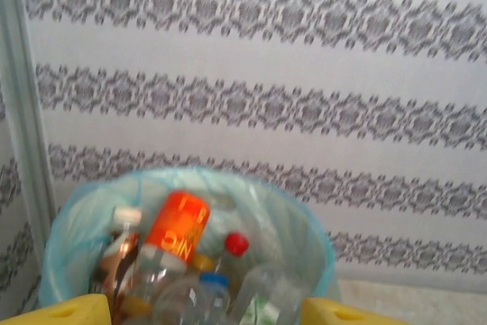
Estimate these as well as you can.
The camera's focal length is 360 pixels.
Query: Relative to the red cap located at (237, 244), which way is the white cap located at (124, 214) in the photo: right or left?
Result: Left.
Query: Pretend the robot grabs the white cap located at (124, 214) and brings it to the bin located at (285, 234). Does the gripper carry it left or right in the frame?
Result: Right.
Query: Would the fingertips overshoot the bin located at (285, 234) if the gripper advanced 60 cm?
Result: Yes.
